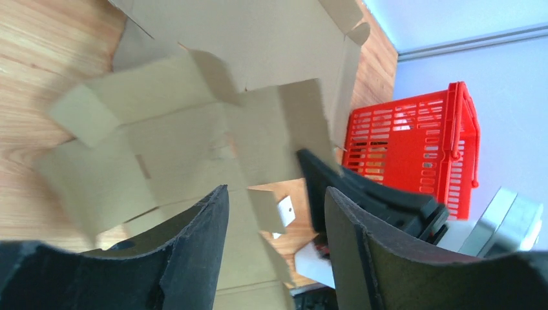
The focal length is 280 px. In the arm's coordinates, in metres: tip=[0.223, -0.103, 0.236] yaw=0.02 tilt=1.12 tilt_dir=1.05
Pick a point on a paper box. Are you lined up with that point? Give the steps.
Paper box: at (284, 41)
Spot straight below the gripper: (123, 169)
Gap right in the picture ≈ 0.259 m
Gap up in the picture ≈ 0.219 m
Picture right, in the arm's axes = (cos(yaw), sin(yaw)) = (cos(0.02), sin(0.02)) = (1.000, 0.020)
Picture up, in the arm's axes = (-sin(yaw), cos(yaw)) = (-0.020, 1.000)
Move = gap right × picture right + gap up × picture up = 0.259 × (1.000, 0.020) + 0.219 × (-0.020, 1.000) = (0.255, 0.224) m
Goal = tip + move = (0.223, -0.103) + (0.255, 0.224) = (0.478, 0.121) m
Distance to move = √(0.255² + 0.224²) = 0.339 m
Lined up (within 0.02 m)? 0.339 ≥ 0.02, so no
